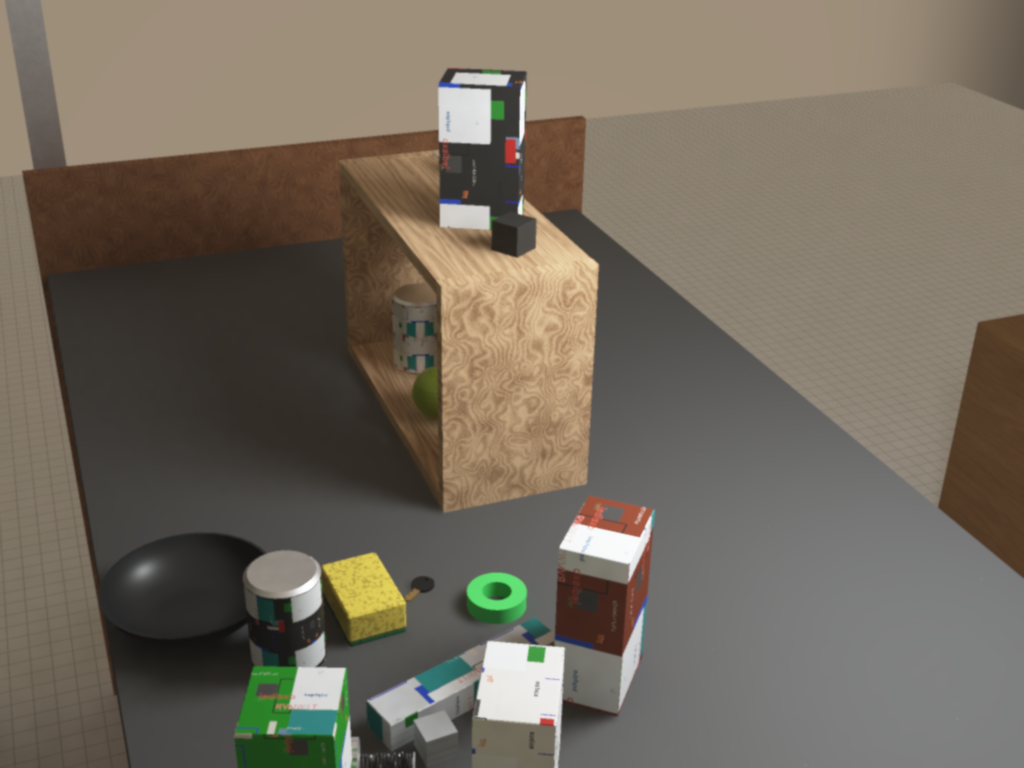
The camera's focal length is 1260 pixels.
**Check whether the width of the roll of tape is under 0.1 m.
1: Yes
2: No**
1

**Tell me which of the box at [481, 146] and the block at [435, 738] is more distant from the lens.
1: the box
2: the block**
1

**Work out how far the roll of tape at [496, 607] is from the block at [435, 738].
1: 0.1 m
2: 0.2 m**
2

**Hey, how wide's the box at [481, 146], in m? Roughly is fine.**
0.1 m

